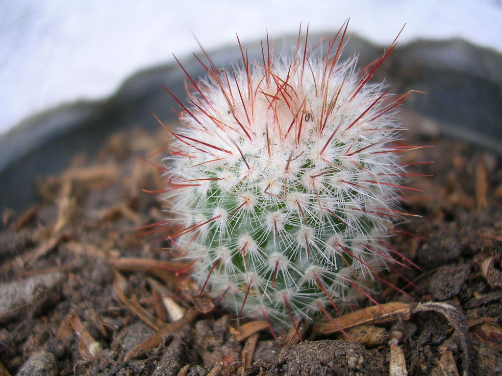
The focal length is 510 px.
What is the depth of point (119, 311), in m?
0.091
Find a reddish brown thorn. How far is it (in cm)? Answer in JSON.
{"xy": [393, 185], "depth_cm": 7.9}
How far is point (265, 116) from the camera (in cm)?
7.6
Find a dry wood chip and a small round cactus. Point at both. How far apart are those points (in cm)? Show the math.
Dry wood chip: pixel (366, 317), depth ≈ 8.2 cm
Small round cactus: pixel (287, 182), depth ≈ 7.2 cm
Difference in the image plane ≈ 2.5 cm
Depth difference = 8.2 − 7.2 = 1.0 cm
Distance = √(difference in the image plane² + depth difference²) = √(2.5² + 1.0²) = 2.7 cm
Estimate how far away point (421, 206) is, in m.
0.110
